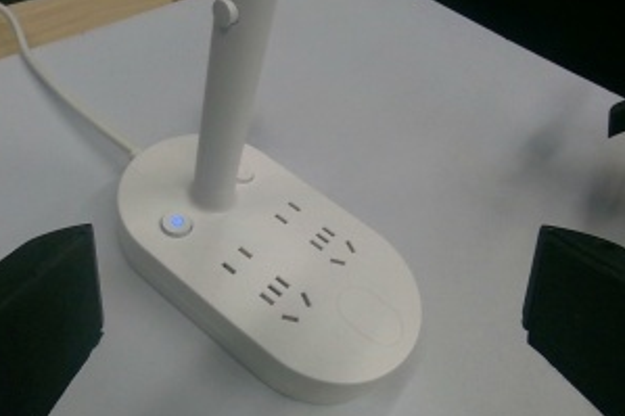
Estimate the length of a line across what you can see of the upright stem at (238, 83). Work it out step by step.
True size: about 2.0 cm
Edges: (207, 76), (256, 87)
Size in the image = sqrt((256 - 207)^2 + (87 - 76)^2) = 50 px
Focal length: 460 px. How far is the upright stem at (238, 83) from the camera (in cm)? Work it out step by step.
Distance from the camera = focal length * true size / size in the image = 460 * 2.0 / 50 = 18.4 cm
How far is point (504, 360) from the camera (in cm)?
25.9
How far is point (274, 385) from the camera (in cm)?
21.5
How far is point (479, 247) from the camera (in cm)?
31.3
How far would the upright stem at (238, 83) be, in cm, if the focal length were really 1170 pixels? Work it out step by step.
Distance from the camera = focal length * true size / size in the image = 1170 * 2.0 / 50 = 46.8 cm
